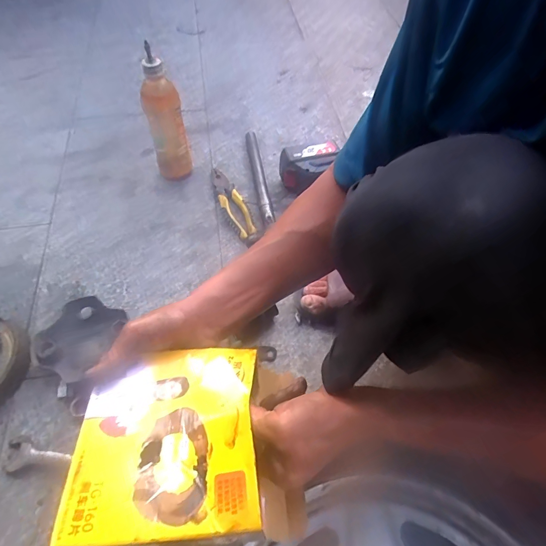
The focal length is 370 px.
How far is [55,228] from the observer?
2.184ft

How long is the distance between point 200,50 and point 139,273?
0.656 m

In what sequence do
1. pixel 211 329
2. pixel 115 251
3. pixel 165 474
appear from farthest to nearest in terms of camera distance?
1. pixel 115 251
2. pixel 211 329
3. pixel 165 474

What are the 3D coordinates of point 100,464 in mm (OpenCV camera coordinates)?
(-138, 153, 296)

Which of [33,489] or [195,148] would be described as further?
[195,148]

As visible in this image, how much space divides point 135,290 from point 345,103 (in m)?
0.645

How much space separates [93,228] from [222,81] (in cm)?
49.3

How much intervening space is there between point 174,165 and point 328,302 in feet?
1.308

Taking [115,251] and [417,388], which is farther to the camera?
[115,251]

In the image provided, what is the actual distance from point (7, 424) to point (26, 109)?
753 millimetres

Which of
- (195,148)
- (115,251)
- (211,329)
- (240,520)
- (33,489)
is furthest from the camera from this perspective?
(195,148)

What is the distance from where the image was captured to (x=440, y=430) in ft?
0.883

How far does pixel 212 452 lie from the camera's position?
0.291 metres

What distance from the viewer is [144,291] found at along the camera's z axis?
601 mm

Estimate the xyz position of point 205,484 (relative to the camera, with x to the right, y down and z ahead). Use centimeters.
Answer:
(-5.1, 16.0, 27.9)

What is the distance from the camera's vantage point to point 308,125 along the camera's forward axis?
2.705 feet

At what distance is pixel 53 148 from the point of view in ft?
2.477

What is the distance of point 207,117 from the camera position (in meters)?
0.832

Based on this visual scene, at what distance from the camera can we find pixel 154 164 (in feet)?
2.455

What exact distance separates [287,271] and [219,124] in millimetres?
576

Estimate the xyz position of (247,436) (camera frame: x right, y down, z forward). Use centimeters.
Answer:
(-2.0, 12.7, 28.7)

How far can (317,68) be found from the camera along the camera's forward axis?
94.2 cm

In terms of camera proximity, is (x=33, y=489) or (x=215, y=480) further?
(x=33, y=489)
